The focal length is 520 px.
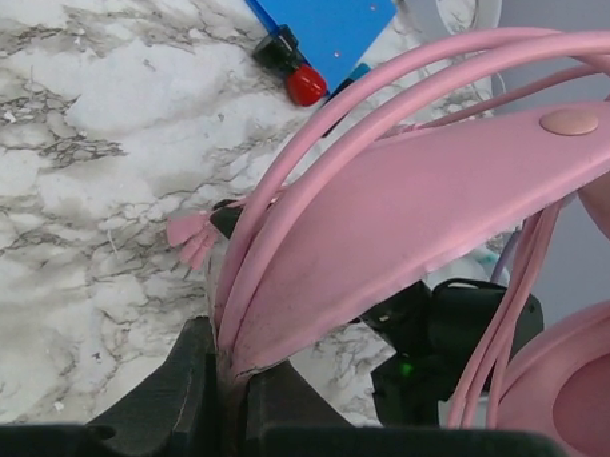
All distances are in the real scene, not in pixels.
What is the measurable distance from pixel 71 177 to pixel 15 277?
0.090 m

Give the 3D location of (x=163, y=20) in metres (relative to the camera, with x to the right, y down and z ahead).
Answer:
(-0.127, -0.186, 0.472)

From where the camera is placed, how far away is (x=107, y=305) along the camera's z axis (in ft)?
1.354

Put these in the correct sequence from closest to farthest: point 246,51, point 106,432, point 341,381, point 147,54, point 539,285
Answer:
point 106,432, point 147,54, point 246,51, point 341,381, point 539,285

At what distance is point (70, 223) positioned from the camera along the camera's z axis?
401 millimetres

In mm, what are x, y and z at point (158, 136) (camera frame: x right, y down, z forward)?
(-129, -80, 457)

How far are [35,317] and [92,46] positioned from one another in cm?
22.5

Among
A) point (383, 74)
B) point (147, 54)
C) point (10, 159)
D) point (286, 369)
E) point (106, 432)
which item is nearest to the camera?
point (106, 432)

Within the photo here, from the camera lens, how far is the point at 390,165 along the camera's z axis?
120mm

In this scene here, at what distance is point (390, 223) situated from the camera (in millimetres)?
108

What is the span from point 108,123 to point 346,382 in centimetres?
35.8

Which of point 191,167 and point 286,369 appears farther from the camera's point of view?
point 191,167

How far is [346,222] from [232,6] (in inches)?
18.42

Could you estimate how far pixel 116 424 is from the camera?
0.072 meters

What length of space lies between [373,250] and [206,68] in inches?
16.95

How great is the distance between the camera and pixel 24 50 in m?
0.393

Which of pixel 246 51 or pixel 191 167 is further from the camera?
pixel 246 51

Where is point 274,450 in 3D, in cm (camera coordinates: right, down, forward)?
(-0.2, 1.4, 3.2)

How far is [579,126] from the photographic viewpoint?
0.371ft

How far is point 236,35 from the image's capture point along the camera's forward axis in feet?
1.708

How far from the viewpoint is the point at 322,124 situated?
131 millimetres

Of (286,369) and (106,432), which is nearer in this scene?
(106,432)

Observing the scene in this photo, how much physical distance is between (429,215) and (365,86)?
42 millimetres
